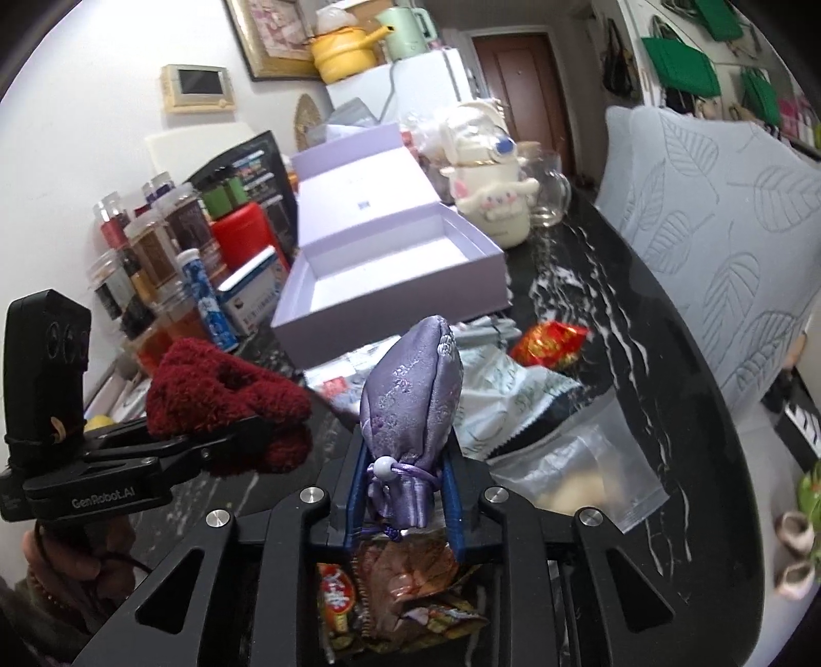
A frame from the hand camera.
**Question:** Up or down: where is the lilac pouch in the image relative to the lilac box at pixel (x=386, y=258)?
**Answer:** down

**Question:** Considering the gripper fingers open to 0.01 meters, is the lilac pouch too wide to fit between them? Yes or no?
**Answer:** yes

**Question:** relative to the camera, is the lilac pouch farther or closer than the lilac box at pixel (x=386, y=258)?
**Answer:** closer

